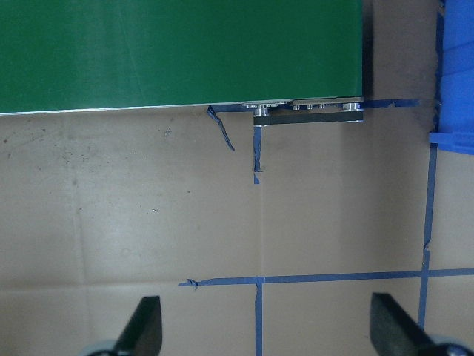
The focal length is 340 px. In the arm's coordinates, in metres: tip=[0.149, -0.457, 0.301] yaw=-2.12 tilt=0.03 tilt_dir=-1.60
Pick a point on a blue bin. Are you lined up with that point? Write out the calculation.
Blue bin: pixel (455, 135)
Going straight down, the gripper lands at: (241, 199)
Gap right in the picture ≈ 0.253 m
Gap up in the picture ≈ 0.080 m
Picture right, in the arm's axes = (cos(yaw), sin(yaw)) = (cos(-2.12), sin(-2.12)) = (-0.522, -0.853)
Picture up, in the arm's axes = (-sin(yaw), cos(yaw)) = (0.853, -0.522)
Move = gap right × picture right + gap up × picture up = 0.253 × (-0.522, -0.853) + 0.080 × (0.853, -0.522) = (-0.064, -0.258) m
New position = tip + move = (0.149, -0.457) + (-0.064, -0.258) = (0.085, -0.715) m
Length of the move = √((-0.064)² + (-0.258)²) = 0.266 m
Lined up (within 0.02 m)? 0.266 ≥ 0.02, so no
